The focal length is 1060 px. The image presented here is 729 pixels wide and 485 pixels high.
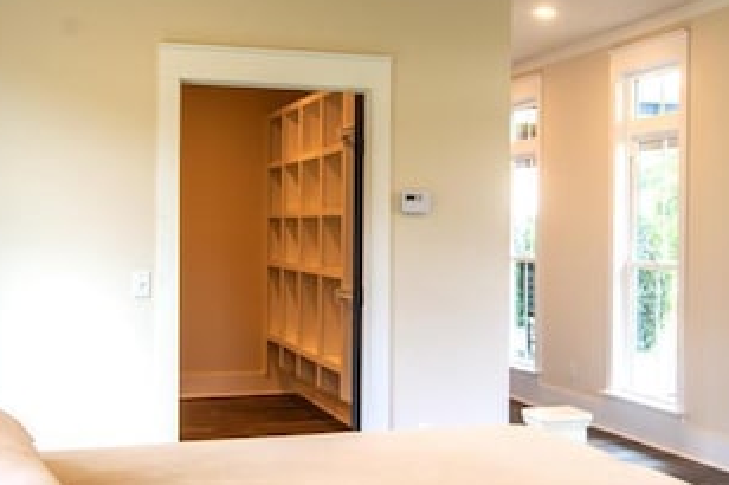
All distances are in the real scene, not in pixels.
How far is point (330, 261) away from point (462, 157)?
2164mm

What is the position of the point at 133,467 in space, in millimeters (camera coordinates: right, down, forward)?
(-552, 540, 2580)

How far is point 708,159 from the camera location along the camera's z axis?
6.06m

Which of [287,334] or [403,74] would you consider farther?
[287,334]

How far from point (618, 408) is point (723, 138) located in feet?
6.60

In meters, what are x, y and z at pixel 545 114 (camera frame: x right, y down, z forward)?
(1.36, -0.96, 7.90)

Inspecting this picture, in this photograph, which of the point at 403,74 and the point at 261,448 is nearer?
the point at 261,448

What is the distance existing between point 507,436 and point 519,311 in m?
5.66

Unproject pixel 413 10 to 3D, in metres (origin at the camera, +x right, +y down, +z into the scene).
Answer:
(0.23, -1.11, 5.07)

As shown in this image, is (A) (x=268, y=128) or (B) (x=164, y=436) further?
(A) (x=268, y=128)

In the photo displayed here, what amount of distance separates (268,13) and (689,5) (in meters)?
2.66

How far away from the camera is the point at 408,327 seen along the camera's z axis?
5029mm

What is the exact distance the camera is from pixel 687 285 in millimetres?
6247

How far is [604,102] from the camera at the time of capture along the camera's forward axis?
279 inches

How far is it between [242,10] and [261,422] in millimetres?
3219

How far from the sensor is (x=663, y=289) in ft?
21.7

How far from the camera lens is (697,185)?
20.2 feet

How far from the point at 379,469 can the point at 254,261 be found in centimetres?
614

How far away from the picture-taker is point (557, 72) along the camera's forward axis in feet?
25.4

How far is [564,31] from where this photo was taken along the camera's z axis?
6.97 meters

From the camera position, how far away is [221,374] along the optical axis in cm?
849

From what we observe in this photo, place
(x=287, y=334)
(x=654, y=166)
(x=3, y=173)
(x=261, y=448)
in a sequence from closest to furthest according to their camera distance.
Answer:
(x=261, y=448) → (x=3, y=173) → (x=654, y=166) → (x=287, y=334)

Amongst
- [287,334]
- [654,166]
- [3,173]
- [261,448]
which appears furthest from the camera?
[287,334]
